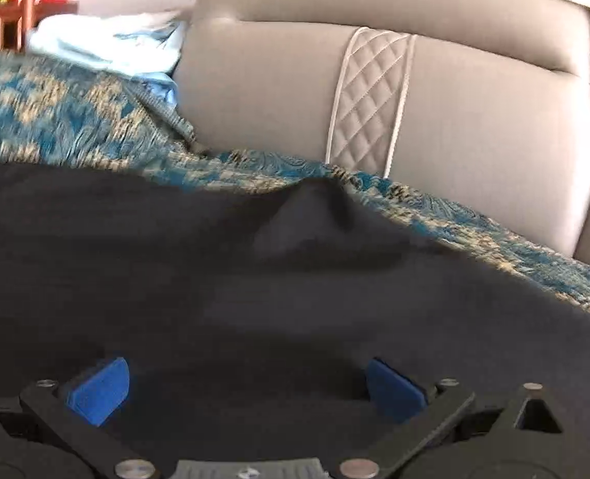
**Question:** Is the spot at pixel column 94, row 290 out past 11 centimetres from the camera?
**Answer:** yes

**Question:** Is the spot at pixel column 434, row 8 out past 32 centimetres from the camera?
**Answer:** yes

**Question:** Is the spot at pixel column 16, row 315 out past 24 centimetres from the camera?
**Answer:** no

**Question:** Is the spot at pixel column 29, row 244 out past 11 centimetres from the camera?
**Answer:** yes

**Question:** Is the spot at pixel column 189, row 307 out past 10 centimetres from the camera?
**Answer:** yes

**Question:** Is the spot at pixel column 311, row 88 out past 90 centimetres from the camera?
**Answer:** no

